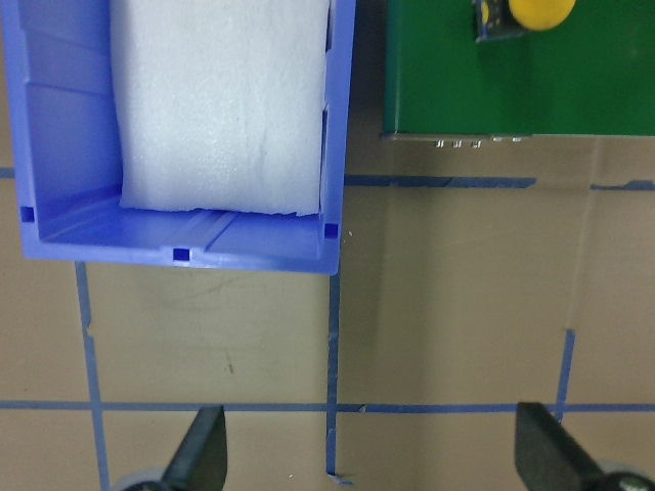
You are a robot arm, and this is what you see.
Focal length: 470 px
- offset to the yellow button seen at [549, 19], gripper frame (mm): 121 right, then 182 up, then 154 forward
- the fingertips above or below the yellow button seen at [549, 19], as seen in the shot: below
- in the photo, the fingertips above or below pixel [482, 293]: below
